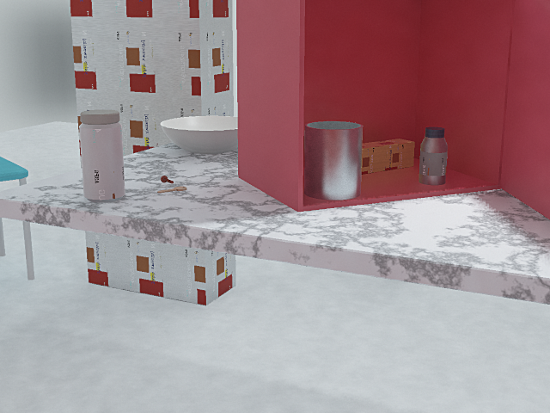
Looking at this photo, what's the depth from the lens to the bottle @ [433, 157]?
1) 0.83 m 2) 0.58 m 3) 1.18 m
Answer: 3) 1.18 m
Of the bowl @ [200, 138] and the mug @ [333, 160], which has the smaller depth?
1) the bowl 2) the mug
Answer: 2) the mug
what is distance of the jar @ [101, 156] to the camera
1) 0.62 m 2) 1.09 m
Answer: 2) 1.09 m
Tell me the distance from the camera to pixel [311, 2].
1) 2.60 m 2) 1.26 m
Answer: 2) 1.26 m
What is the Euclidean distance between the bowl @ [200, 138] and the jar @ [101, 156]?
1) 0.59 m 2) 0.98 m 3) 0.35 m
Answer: 3) 0.35 m
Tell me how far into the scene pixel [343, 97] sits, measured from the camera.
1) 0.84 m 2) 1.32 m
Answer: 2) 1.32 m
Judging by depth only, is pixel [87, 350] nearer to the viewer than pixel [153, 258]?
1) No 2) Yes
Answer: 2) Yes
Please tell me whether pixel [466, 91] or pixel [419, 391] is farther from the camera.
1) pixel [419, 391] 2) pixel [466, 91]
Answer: 1) pixel [419, 391]
